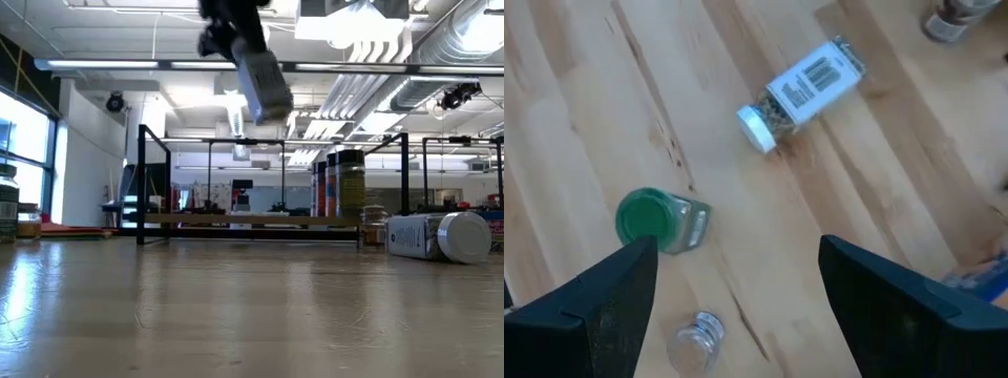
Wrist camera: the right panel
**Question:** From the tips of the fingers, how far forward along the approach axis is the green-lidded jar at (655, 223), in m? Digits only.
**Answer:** 0.105

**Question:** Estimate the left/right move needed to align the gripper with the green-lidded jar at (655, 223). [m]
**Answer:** 0.046 to the left

